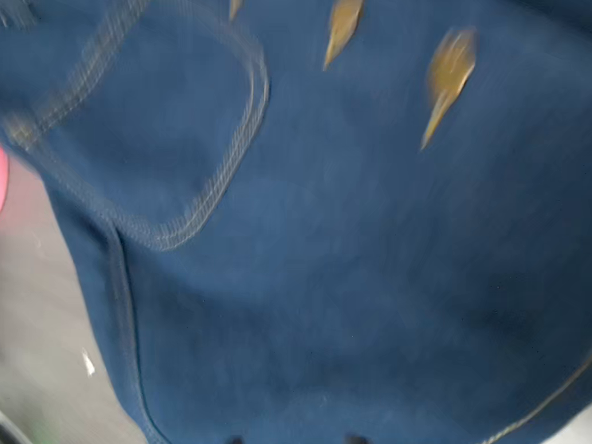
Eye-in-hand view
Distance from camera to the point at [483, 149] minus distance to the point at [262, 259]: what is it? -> -2.2 inches
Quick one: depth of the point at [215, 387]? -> 7.8 inches
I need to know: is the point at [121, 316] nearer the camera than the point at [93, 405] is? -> yes
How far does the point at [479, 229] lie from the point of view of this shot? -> 5.3 inches
